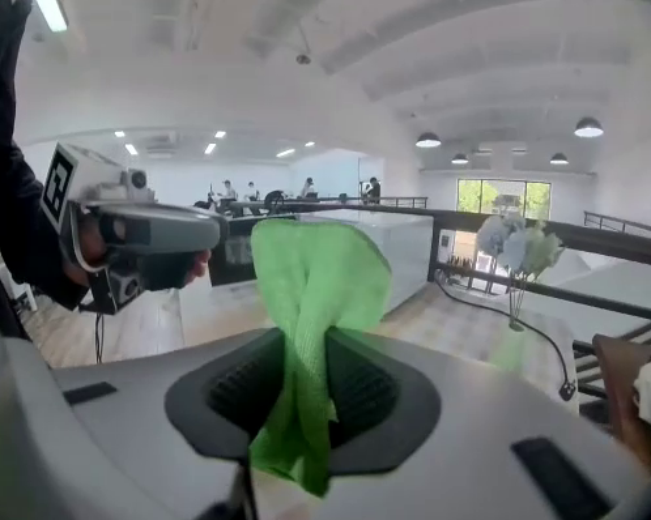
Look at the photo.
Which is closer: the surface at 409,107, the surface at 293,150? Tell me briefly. The surface at 409,107 is nearer.
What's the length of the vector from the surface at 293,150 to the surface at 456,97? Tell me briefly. approx 4.17m
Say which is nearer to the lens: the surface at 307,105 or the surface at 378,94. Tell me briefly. The surface at 307,105 is closest.
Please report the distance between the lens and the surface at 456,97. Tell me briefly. Roughly 3.00m.
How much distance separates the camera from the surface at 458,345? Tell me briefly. Around 0.41m.
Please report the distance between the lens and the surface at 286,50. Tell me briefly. The surface at 286,50 sits about 2.10m away.
